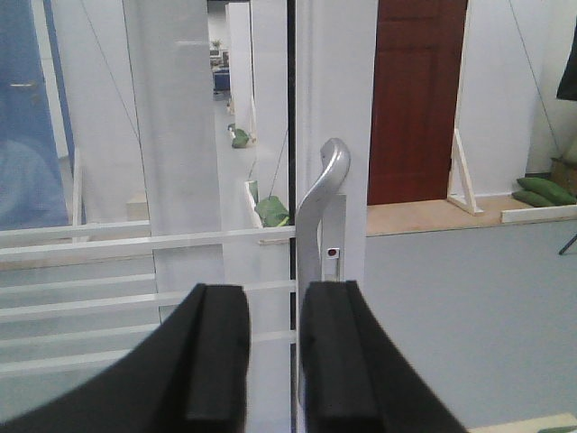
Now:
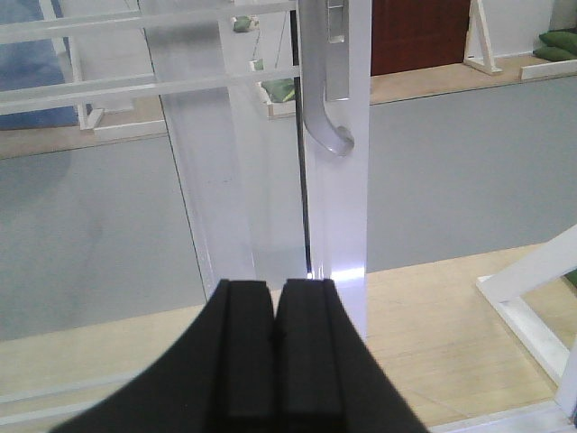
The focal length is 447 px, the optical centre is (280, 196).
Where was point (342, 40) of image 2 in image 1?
hidden
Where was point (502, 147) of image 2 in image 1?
[486, 298]
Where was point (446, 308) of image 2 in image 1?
out of view
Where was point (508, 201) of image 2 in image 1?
[494, 364]
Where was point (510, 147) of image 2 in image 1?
[494, 298]
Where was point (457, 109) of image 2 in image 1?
[441, 249]
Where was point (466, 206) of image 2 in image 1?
[451, 367]
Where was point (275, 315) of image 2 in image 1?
on the gripper
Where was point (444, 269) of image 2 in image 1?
out of view
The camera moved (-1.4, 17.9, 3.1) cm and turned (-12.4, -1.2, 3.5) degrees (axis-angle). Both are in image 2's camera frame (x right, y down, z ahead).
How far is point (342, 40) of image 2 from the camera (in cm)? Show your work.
In image 1: hidden, so can't triangulate
Depth by eye ≈ 49.9 cm
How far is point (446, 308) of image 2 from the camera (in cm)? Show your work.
In image 1: out of view, so can't triangulate
Depth by eye ≈ 121.2 cm
